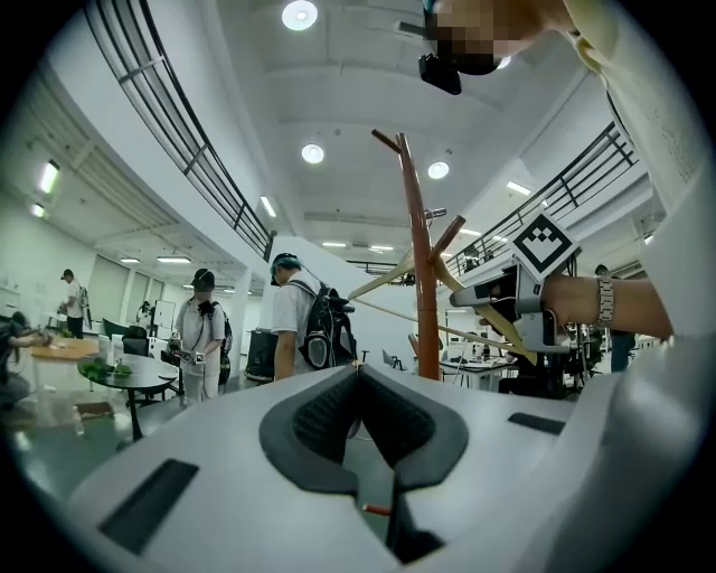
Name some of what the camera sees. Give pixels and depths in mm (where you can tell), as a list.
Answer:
- hanger [385,278]
- stand [421,269]: 279 mm

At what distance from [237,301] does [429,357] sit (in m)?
4.426

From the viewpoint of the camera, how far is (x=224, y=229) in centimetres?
263.1

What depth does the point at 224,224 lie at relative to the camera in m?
2.611

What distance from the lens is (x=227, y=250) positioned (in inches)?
110.96

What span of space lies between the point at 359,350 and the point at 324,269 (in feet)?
8.082

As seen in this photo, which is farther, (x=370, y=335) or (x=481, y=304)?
(x=370, y=335)

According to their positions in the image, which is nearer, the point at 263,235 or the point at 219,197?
the point at 219,197

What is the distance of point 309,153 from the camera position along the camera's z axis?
3623mm

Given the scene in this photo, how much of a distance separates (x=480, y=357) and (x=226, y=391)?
4353 millimetres

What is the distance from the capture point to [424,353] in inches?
9.58

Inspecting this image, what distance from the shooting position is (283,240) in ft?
16.125

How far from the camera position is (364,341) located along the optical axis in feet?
14.405

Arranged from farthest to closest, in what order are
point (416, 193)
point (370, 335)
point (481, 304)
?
point (370, 335) > point (416, 193) > point (481, 304)

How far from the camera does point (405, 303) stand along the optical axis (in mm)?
5031

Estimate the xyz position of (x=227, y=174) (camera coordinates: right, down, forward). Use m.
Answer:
(-2.572, -2.202, 2.509)

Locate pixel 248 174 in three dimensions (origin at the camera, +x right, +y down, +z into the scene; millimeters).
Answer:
(-2852, -2921, 3536)

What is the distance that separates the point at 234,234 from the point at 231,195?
806 mm
